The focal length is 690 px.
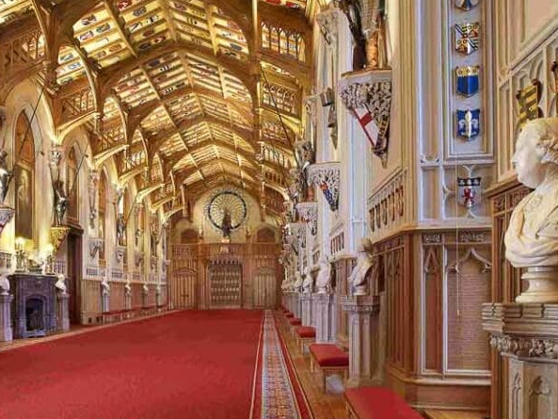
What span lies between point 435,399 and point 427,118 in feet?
7.55

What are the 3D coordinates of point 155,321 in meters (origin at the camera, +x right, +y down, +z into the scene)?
(-4.42, 4.01, 24.68)

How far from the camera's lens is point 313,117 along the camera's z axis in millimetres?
16061

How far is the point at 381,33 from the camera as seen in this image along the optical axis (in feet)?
24.3

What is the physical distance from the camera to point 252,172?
37.3 meters

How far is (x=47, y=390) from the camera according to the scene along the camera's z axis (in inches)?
311

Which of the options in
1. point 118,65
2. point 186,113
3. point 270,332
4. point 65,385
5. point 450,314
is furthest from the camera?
point 186,113

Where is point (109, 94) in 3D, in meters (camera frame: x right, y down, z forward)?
(-5.45, -3.69, 22.06)

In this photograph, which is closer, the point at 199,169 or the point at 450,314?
the point at 450,314

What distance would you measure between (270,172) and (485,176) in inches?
1163

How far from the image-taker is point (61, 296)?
774 inches

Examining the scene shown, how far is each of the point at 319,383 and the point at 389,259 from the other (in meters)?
2.27

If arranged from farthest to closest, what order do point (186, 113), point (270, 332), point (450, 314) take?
point (186, 113), point (270, 332), point (450, 314)

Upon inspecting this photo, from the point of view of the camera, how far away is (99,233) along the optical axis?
1018 inches

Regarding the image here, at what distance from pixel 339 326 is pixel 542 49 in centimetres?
801

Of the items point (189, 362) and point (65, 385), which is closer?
point (65, 385)

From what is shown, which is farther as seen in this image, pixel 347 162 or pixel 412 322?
pixel 347 162

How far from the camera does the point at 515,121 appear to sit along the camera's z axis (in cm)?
419

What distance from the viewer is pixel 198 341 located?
14914mm

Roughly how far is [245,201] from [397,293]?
35900 mm

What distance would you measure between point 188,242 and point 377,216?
3505 cm

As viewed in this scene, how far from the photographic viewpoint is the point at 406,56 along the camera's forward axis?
606 cm

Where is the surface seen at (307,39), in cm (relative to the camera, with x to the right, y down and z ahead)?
(68, -410, 1664)
